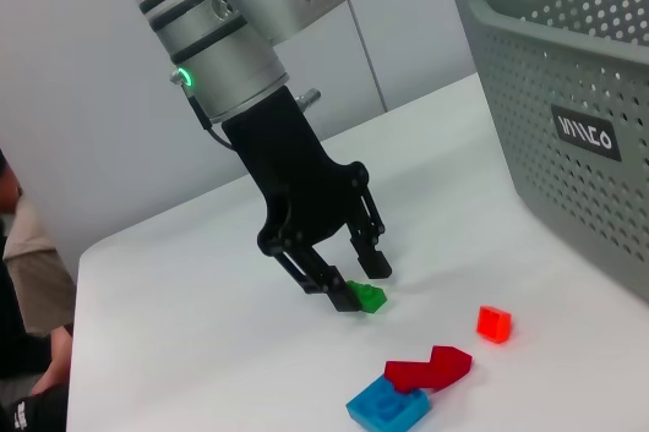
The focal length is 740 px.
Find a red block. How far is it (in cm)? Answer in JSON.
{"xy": [495, 322], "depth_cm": 42.4}
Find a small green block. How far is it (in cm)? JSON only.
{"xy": [372, 297], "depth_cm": 49.6}
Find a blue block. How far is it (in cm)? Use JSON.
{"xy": [381, 408], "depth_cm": 39.3}
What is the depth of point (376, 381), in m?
0.411
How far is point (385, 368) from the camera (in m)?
0.409
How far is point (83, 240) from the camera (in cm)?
80.2
